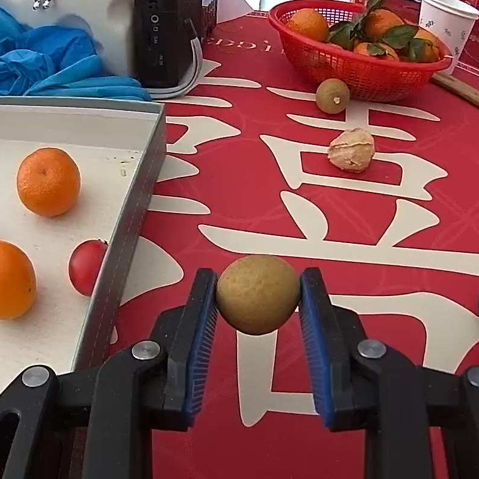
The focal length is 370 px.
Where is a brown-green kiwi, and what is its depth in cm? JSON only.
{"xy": [259, 292], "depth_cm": 10.5}
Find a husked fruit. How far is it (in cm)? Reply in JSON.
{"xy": [351, 150], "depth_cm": 21.5}
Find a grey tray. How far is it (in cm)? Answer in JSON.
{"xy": [139, 191], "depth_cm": 16.7}
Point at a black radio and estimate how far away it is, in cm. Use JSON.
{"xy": [176, 34], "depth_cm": 24.9}
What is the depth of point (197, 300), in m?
0.10
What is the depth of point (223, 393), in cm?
12.7
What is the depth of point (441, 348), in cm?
14.3
